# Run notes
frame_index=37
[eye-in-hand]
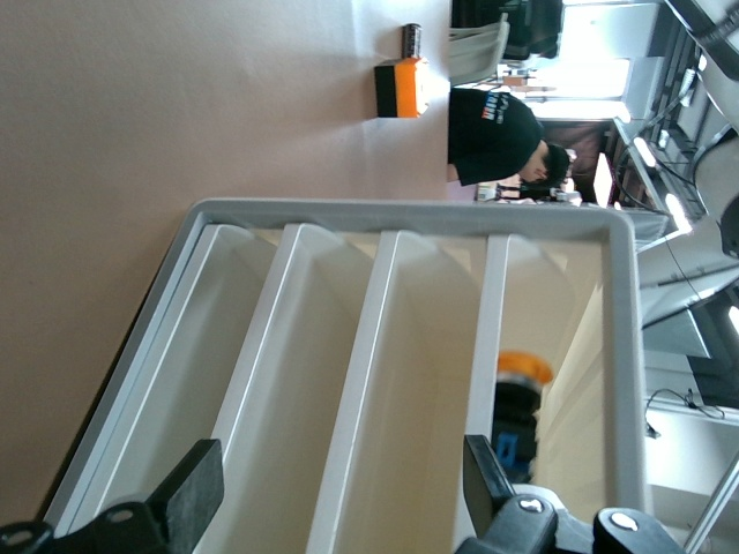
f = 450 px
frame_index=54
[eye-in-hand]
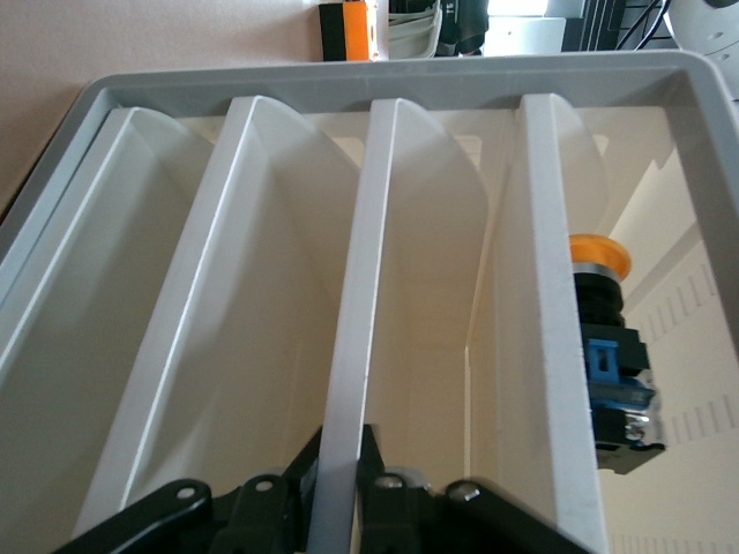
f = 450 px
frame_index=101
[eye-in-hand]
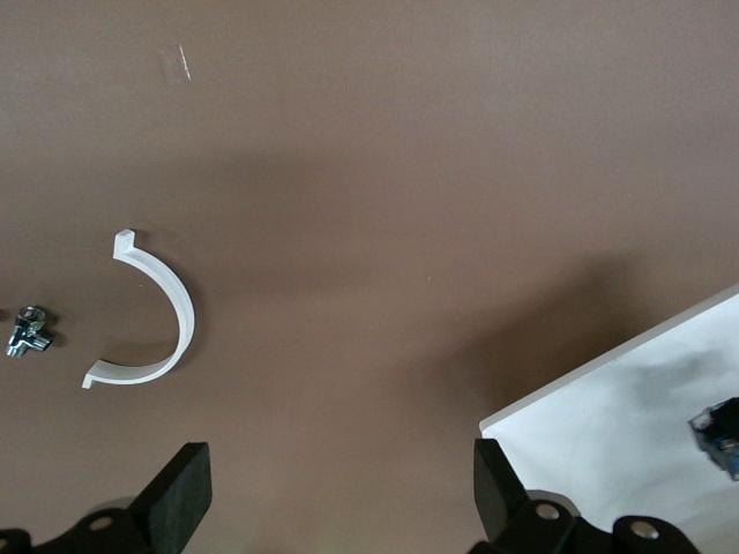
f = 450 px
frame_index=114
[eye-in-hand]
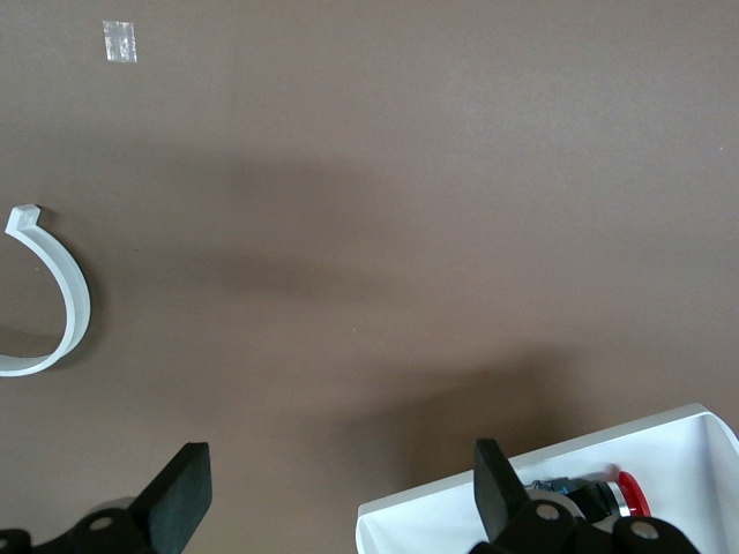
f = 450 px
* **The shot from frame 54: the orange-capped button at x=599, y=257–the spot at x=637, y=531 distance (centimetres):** 12.8
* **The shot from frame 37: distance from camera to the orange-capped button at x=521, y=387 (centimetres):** 23.1
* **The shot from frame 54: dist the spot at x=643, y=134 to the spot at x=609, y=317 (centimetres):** 10.3
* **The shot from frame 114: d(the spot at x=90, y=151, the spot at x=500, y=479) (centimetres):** 42.1
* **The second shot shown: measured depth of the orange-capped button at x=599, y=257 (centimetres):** 16.6
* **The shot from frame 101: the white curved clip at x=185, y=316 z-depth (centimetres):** 46.9
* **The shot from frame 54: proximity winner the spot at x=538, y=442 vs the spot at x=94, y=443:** spot at x=538, y=442
